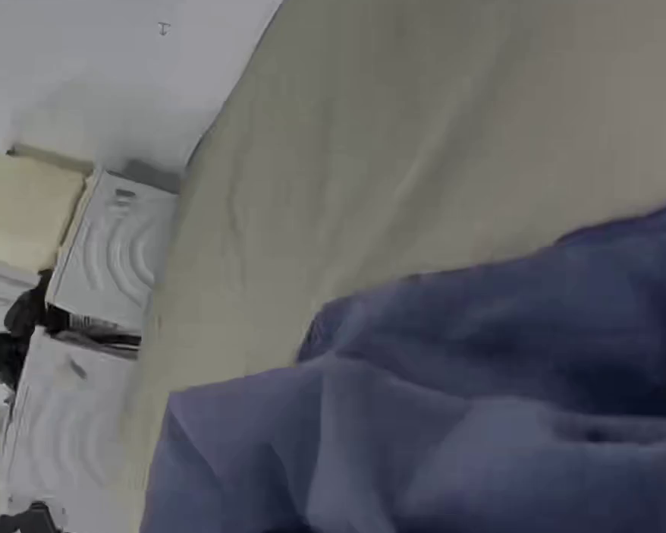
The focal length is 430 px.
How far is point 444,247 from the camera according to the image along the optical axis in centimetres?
13.2

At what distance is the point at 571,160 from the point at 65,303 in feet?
4.563

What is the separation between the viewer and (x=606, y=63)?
94 millimetres

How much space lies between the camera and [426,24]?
0.190m

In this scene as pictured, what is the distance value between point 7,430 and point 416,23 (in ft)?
4.338

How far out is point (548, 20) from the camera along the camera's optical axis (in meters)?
0.117

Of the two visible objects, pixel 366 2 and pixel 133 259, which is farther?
pixel 133 259

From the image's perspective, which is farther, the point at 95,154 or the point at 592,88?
the point at 95,154

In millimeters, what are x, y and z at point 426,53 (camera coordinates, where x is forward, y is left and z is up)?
(180, -43, 97)

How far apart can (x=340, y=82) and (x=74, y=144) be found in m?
1.610

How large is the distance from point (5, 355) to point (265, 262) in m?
1.223

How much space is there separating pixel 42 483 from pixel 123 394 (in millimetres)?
362

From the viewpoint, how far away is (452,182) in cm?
13.8

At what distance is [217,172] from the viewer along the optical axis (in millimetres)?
666

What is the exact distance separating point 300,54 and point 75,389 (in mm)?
1124

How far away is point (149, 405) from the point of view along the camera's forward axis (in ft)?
2.029

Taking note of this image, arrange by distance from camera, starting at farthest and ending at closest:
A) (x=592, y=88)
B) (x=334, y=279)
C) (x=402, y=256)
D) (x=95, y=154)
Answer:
(x=95, y=154), (x=334, y=279), (x=402, y=256), (x=592, y=88)

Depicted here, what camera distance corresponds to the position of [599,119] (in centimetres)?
9.3

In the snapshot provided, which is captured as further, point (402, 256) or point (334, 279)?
point (334, 279)

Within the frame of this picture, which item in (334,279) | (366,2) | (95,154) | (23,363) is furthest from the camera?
(95,154)

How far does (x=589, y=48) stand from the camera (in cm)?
10.0

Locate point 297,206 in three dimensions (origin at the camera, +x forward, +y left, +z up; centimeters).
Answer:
(26.2, 2.1, 3.7)

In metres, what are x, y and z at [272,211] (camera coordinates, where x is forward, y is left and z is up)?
(0.307, 0.043, 0.040)
